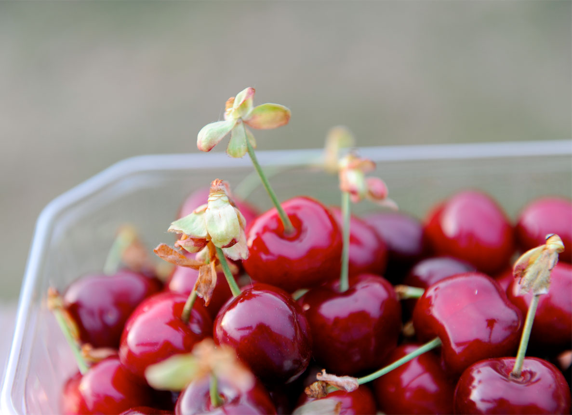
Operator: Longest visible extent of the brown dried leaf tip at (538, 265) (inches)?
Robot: 0.6
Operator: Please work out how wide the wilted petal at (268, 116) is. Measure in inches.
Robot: 0.2
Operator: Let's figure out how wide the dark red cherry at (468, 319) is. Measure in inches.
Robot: 1.0
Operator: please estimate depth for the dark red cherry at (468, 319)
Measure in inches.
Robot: 7.9
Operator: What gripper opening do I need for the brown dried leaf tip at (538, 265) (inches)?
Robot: 0.3
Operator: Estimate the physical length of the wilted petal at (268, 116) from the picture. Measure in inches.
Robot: 0.4
